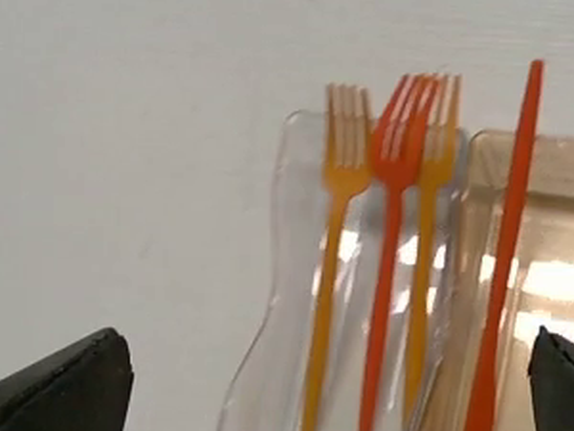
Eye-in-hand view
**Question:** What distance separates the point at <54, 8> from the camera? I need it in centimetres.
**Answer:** 47.8 cm

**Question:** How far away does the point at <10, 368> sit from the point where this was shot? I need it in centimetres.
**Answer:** 42.4 cm

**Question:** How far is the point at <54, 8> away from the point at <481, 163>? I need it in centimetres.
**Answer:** 30.0 cm

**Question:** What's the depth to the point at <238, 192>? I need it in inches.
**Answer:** 15.9 in

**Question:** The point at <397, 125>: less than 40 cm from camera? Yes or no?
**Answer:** Yes

